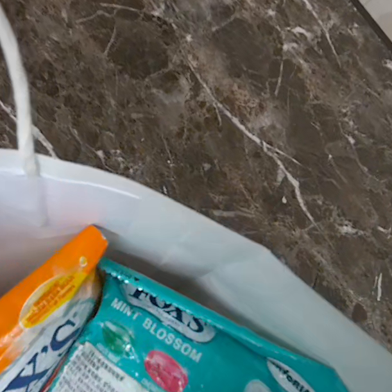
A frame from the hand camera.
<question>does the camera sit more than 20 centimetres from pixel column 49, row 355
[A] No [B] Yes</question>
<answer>A</answer>
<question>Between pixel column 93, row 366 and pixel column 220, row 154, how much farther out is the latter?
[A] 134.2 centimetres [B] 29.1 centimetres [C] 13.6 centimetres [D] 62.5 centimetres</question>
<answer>B</answer>
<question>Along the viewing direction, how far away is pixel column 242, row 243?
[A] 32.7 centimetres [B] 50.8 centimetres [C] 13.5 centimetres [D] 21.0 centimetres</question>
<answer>C</answer>
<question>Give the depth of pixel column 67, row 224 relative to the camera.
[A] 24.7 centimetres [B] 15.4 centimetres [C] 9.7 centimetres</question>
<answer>B</answer>
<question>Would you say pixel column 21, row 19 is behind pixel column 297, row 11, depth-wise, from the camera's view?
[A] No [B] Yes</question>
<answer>A</answer>
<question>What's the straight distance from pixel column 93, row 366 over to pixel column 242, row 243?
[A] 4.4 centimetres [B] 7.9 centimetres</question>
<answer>B</answer>
